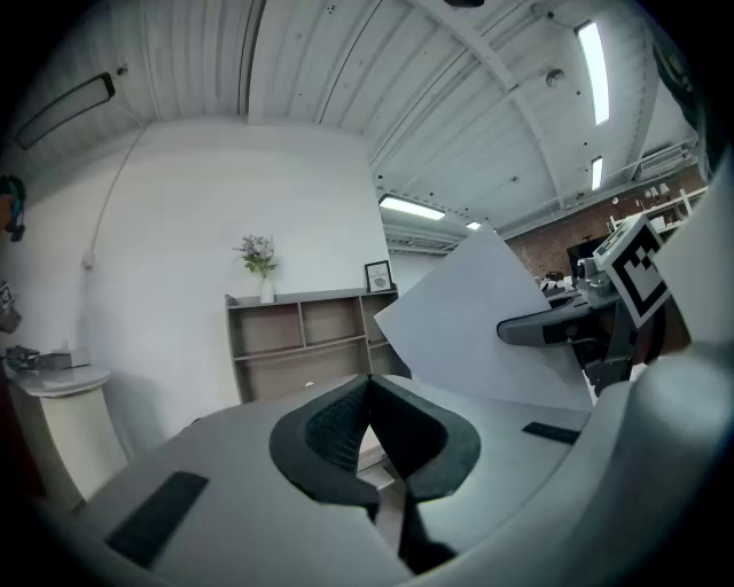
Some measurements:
Can you see the paper? Return a boolean. Answer: true
Estimate how far from the lens point column 338, row 156 is. Give it in cm. Spell it out. Answer: one hundred twenty-seven centimetres
